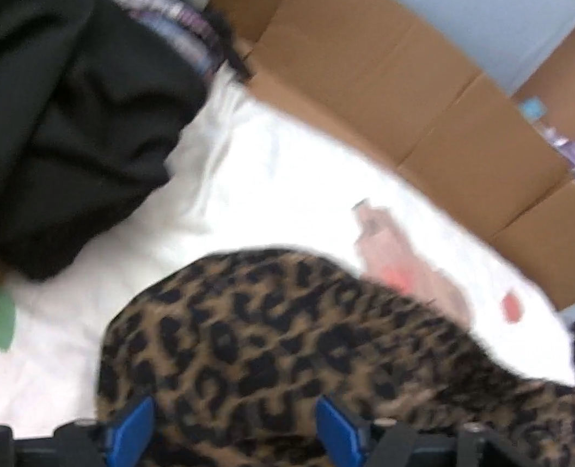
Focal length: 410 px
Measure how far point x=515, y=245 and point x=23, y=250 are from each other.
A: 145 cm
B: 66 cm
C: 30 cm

B

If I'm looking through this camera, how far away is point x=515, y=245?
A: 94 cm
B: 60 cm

B

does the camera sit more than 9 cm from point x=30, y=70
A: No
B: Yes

B

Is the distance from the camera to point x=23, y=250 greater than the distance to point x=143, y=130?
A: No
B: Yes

A

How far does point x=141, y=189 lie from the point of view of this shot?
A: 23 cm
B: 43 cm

A

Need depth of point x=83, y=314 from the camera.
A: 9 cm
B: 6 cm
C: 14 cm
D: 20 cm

D

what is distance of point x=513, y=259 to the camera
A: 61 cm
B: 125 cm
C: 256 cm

A

